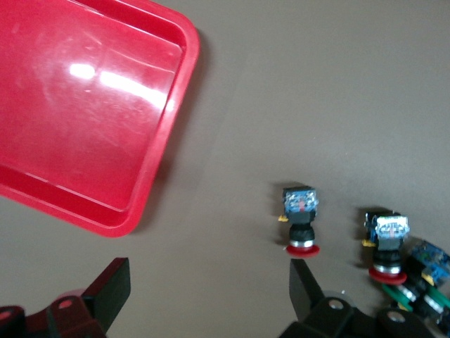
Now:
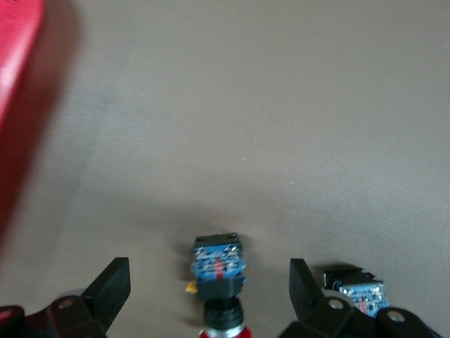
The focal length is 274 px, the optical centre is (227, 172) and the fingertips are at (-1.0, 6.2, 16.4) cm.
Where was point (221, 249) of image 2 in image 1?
[303, 194]
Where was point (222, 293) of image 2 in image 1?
[303, 220]
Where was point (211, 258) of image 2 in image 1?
[297, 198]
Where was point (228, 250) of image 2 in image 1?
[308, 194]
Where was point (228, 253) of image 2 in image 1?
[307, 196]
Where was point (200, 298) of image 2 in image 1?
[288, 223]
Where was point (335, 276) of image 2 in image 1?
[373, 214]
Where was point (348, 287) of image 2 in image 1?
[382, 219]
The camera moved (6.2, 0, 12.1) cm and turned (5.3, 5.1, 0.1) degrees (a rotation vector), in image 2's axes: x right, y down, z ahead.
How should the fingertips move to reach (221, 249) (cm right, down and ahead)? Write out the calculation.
Same point in image 1: (303, 194)
Lens distortion: small
With the camera's turn undone = (303, 194) rotated by (-5.3, -5.1, -0.1) degrees = (278, 219)
Disparity in x = 278 − 221 = 57 px
Pixels from centre = 278 − 227 = 51 px
Depth = (focal length × move right − pixels from centre × move ahead) / disparity = (274 × 6.2 − 51 × 12.1) / 57 = (1698.8 − 617.1) / 57 = 1081.7 / 57 = 19.0 cm
Right of the camera = (x − centre x) × depth / focal length = (221 − 227) × 19.0 / 274 = -0.4 cm
Down from the camera = (y − centre y) × depth / focal length = (249 − 172) × 19.0 / 274 = 5.3 cm
Offset = (right, down, depth) − fingertips = (-0.4, 5.3, 19.0) − (-1.0, 6.2, 16.4) = (0.6, -0.9, 2.6) cm
Would closing now pinch that exact spot? no
